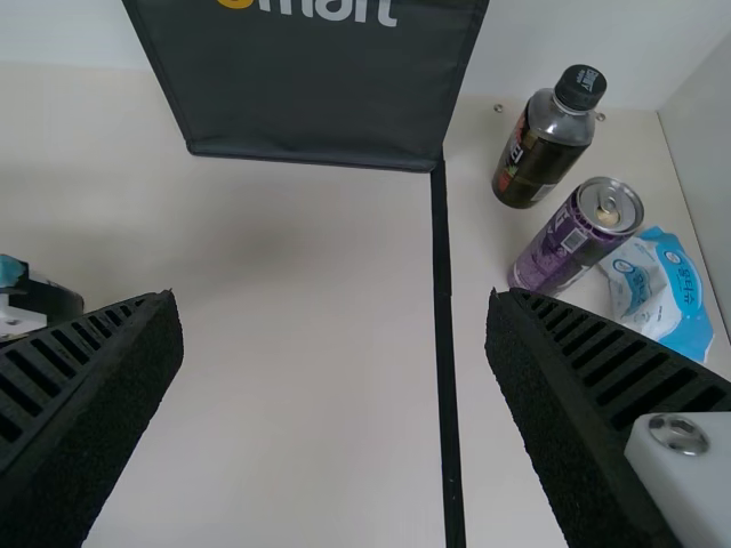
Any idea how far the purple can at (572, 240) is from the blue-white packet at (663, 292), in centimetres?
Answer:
Roughly 13 centimetres.
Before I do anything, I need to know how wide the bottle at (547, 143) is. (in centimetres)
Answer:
Roughly 7 centimetres.
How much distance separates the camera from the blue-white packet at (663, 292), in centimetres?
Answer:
Roughly 42 centimetres.
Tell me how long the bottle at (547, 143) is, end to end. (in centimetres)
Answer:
Roughly 16 centimetres.
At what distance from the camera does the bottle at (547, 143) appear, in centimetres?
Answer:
Roughly 43 centimetres.
